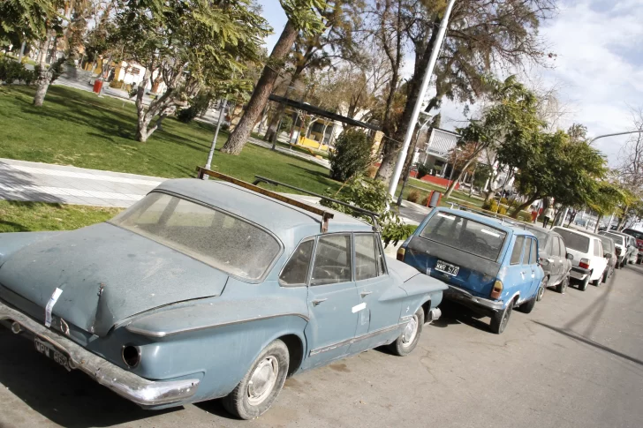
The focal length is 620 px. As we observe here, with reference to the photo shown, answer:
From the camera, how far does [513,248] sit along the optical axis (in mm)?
9211

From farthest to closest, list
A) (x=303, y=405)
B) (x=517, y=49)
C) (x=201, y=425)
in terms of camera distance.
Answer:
(x=517, y=49) → (x=303, y=405) → (x=201, y=425)

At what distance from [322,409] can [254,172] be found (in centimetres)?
1621

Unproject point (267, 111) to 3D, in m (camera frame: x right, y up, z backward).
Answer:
(-4.52, 8.53, -51.38)

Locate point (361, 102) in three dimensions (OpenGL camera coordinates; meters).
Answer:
(3.58, 9.92, -55.03)

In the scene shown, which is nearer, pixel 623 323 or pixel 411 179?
pixel 623 323

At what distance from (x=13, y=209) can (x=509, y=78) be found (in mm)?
20861

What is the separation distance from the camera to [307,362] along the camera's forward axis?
16.0ft

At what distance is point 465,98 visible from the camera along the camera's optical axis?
96.6ft

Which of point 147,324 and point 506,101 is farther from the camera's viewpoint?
point 506,101

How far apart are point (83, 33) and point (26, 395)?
22479 mm

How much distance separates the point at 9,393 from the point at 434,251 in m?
6.37

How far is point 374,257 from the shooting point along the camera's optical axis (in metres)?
5.98

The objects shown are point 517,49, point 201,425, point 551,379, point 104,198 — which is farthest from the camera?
point 517,49

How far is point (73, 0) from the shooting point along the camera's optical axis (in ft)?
44.0

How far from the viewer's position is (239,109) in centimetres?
5862

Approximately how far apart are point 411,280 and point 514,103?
19185 millimetres

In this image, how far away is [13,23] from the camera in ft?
17.6

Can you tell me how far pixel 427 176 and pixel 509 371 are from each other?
57.2m

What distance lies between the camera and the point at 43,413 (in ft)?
12.9

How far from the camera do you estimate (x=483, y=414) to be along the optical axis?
593 centimetres

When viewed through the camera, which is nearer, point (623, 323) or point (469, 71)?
point (623, 323)

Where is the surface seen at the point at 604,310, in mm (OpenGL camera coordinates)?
(6784, -2307, -14797)
